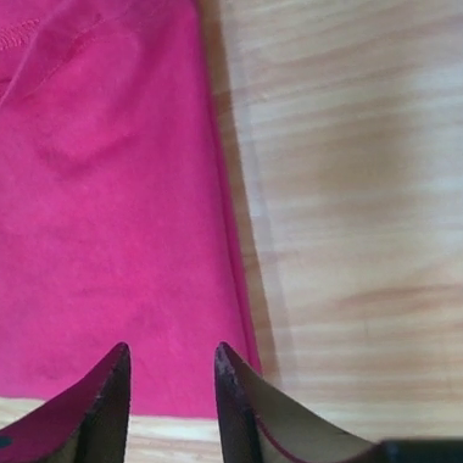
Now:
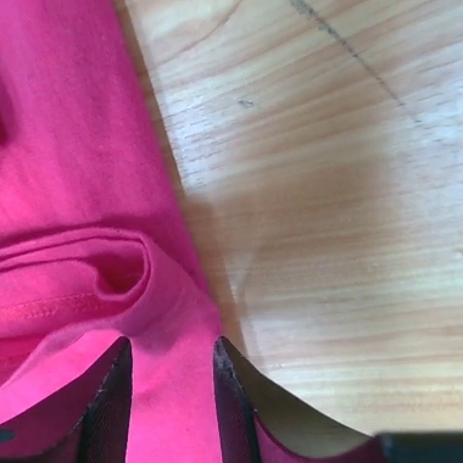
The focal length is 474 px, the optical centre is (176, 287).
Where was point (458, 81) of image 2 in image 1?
out of view
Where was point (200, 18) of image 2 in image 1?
out of view
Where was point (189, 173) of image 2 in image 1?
out of view
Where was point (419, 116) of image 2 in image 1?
out of view
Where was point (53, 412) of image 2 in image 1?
on the gripper
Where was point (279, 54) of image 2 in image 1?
out of view
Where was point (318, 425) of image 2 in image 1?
on the gripper
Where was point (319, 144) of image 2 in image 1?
out of view
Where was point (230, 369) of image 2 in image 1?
on the gripper
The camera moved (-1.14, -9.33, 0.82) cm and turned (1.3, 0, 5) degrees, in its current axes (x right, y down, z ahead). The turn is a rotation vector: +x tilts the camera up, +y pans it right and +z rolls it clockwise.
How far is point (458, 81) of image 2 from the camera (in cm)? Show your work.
Same point in image 1: out of view, so can't triangulate
Estimated depth: about 10.3 cm
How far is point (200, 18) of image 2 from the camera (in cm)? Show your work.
Same point in image 1: out of view, so can't triangulate
Estimated depth: about 11.3 cm
